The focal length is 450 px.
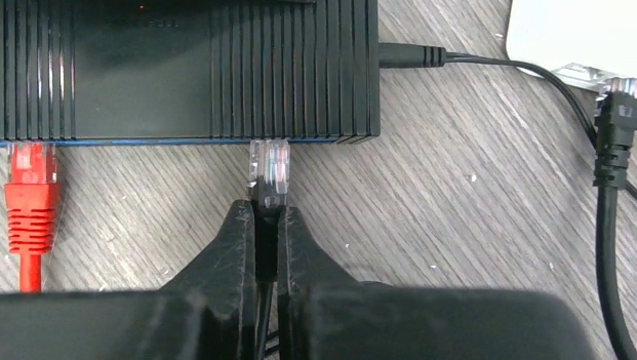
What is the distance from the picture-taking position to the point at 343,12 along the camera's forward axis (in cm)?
12.7

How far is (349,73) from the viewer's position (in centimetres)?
12.8

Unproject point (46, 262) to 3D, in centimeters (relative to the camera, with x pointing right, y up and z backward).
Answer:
(-9.1, -2.8, -14.1)

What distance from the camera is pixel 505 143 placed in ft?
0.554

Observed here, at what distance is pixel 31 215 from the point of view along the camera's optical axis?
0.127m

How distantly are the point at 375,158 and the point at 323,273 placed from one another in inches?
3.07

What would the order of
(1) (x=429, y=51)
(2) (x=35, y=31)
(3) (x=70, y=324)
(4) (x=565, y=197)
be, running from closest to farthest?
(3) (x=70, y=324) < (2) (x=35, y=31) < (1) (x=429, y=51) < (4) (x=565, y=197)

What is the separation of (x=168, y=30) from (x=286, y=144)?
4.7cm

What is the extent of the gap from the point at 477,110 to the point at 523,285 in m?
0.067

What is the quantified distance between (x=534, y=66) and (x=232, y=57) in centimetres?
11.2

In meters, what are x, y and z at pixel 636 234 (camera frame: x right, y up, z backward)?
(0.119, -0.020, -0.178)

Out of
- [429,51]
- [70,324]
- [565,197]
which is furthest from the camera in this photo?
[565,197]

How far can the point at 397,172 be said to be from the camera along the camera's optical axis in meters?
0.162

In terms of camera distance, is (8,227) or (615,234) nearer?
(8,227)

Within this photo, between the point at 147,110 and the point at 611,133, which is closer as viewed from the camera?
the point at 147,110

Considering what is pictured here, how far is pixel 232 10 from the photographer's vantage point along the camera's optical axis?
0.121m

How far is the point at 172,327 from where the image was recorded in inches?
1.29

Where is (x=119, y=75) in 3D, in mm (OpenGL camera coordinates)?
(-55, 29, -116)

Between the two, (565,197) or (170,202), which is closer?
(170,202)

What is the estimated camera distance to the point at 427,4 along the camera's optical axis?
0.534 ft

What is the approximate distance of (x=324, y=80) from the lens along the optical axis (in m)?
0.128

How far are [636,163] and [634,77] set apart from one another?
0.118 ft
